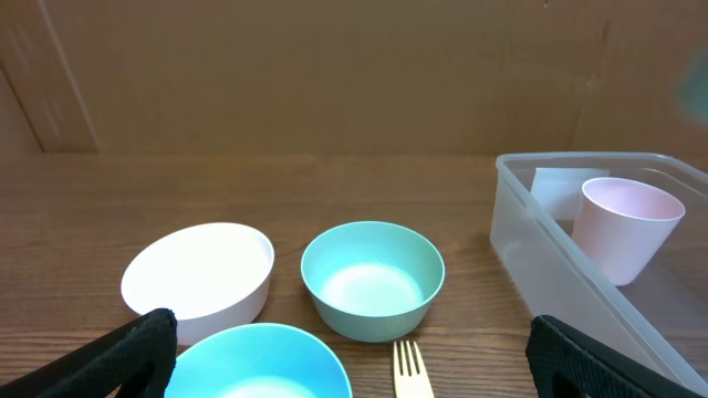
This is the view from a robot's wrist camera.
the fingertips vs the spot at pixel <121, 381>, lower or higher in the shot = higher
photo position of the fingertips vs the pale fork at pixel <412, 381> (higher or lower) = higher
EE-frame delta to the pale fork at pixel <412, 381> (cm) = 4.1 right, 15.6 down, 10.1 forward
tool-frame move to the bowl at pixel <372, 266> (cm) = 1.7 right, 14.3 down, 21.9 forward
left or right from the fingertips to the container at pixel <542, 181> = right
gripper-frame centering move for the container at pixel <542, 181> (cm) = 19.6 right, 7.5 down
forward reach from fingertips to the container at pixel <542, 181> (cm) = 27.5
